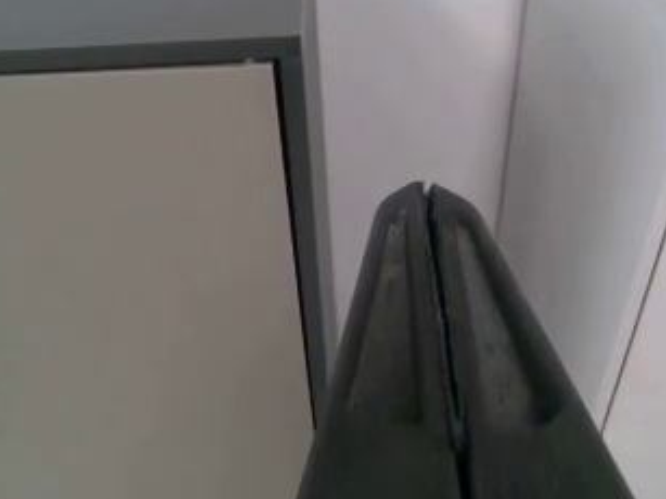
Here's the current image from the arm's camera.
Of the spot at (508, 27) and the spot at (213, 161), the more remote from the camera is the spot at (508, 27).
Relative to the camera, the spot at (92, 40) sits at a depth of 22.6 cm.
From where the picture was taken, the spot at (233, 287) is about 28.6 cm away.
Depth comparison of the spot at (3, 202) and the spot at (129, 467): the farther is the spot at (129, 467).
From the viewpoint of this photo, the spot at (460, 85) is 46.0 cm away.
